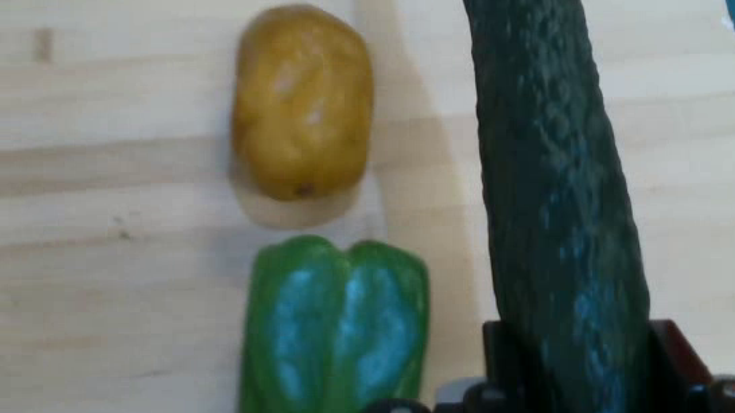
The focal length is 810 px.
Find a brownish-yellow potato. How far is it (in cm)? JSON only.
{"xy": [302, 98], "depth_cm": 32.4}
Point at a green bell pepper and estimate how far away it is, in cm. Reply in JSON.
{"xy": [333, 347], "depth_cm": 25.9}
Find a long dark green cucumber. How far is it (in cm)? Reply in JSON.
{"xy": [553, 187], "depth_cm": 16.8}
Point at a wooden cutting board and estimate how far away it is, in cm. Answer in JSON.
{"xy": [123, 253], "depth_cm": 34.8}
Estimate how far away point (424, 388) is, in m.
0.33
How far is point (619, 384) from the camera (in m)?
0.15
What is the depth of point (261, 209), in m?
0.36
